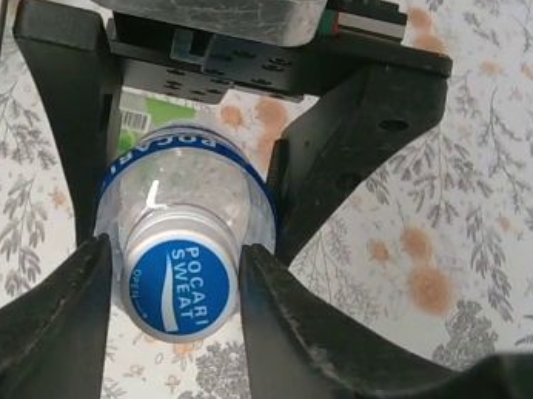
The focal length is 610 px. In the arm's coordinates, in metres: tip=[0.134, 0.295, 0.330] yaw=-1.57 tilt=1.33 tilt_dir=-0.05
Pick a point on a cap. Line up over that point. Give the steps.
Cap: pixel (182, 281)
Going straight down, the gripper lands at: (174, 255)
Gap right in the image ≈ 0.002 m
Gap up in the image ≈ -0.006 m
Image right, in the arm's axes = (cos(yaw), sin(yaw)) = (cos(-1.57), sin(-1.57)) = (0.001, -1.000)
Image up, in the arm's axes = (-sin(yaw), cos(yaw)) = (1.000, 0.001)
Move = gap right × image right + gap up × image up = 0.002 × (0.001, -1.000) + (-0.006) × (1.000, 0.001) = (-0.006, -0.002) m
New position = tip + move = (0.134, 0.295) + (-0.006, -0.002) = (0.128, 0.293) m
Distance to move = √((-0.006)² + (-0.002)²) = 0.006 m
Lined up before moving (within 0.02 m)? 0.006 < 0.02, so yes
